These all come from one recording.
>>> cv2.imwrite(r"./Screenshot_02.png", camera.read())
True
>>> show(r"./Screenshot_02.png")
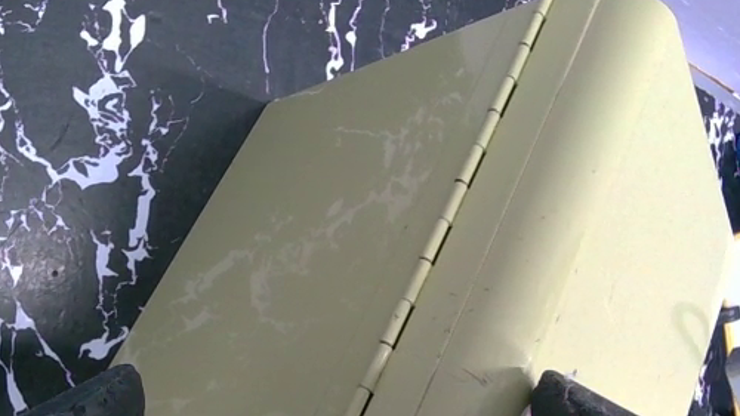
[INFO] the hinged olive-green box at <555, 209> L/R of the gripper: right
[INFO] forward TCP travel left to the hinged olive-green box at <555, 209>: 3.8 cm
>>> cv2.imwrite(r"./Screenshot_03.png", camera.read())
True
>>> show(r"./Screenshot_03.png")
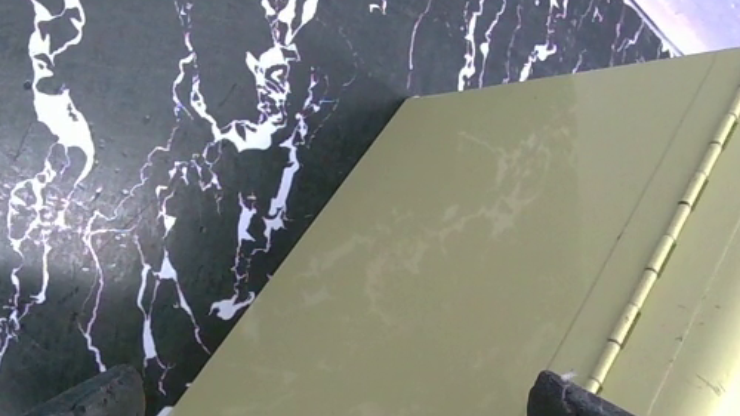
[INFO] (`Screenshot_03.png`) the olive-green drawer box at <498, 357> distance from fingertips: 6.3 cm
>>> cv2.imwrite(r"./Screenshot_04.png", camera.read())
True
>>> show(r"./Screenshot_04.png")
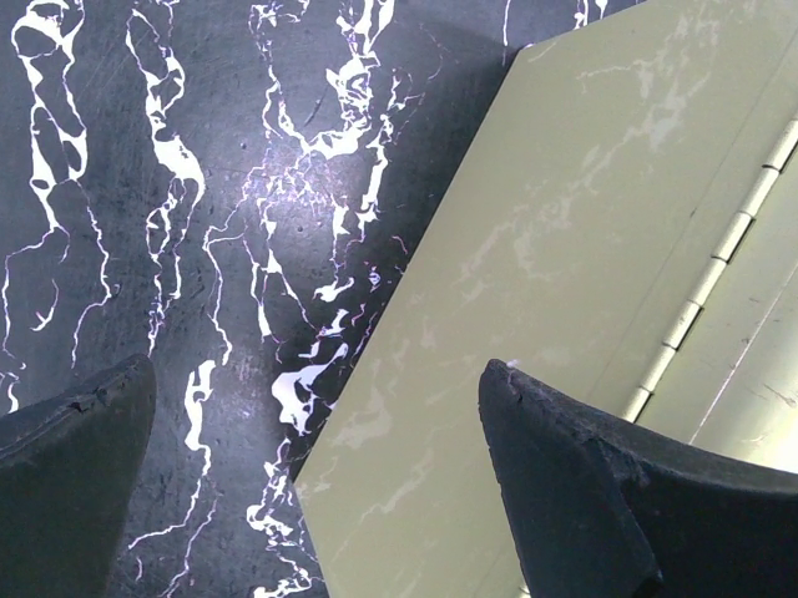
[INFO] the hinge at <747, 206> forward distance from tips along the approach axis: 2.0 cm
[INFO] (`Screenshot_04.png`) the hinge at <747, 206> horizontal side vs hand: right
